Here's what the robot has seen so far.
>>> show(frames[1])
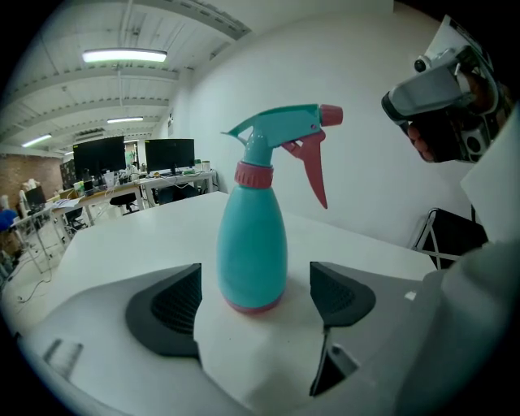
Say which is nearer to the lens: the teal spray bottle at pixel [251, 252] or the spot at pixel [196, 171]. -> teal spray bottle at pixel [251, 252]
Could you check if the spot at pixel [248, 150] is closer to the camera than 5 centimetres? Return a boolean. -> false
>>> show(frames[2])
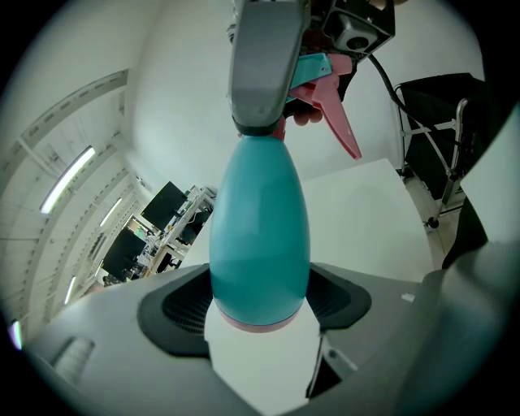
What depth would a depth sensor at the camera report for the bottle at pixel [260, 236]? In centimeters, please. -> 5.8
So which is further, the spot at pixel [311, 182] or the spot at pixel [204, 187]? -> spot at pixel [204, 187]
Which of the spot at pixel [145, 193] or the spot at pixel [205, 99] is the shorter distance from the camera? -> spot at pixel [205, 99]
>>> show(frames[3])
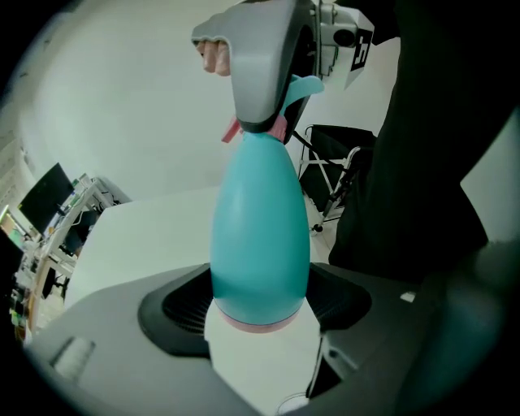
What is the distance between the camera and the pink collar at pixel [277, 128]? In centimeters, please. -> 7.1
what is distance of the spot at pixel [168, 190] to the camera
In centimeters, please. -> 109.0
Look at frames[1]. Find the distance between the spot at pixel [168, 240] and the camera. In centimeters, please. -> 21.8
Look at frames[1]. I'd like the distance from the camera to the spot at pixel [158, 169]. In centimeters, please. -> 113.0
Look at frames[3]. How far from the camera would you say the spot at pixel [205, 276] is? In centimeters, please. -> 6.5
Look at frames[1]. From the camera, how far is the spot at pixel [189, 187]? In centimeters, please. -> 160.7
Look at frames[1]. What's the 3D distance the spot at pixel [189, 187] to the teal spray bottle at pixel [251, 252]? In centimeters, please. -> 183.4
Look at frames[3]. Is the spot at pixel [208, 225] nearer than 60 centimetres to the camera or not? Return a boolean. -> true
